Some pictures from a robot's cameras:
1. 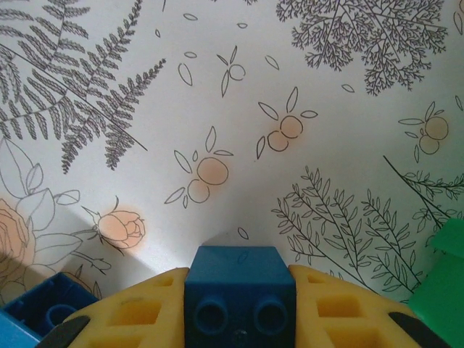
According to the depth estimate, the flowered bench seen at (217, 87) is 116mm from the camera.
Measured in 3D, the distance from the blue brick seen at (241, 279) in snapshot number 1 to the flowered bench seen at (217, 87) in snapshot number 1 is 75mm.
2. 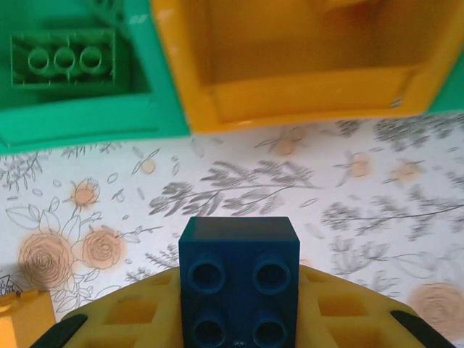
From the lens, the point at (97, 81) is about 167mm away.
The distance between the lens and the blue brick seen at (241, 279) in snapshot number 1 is 82mm.
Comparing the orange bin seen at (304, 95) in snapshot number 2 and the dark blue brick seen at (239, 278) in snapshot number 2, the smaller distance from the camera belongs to the dark blue brick.
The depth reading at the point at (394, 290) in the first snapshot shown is 119mm.
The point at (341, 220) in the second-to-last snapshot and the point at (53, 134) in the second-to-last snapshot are 124mm apart.
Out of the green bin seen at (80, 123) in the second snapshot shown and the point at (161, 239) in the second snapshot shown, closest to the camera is the green bin seen at (80, 123) in the second snapshot shown.
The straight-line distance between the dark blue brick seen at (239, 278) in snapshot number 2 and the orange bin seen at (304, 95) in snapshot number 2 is 96mm.
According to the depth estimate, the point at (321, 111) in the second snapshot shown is 143mm from the camera.
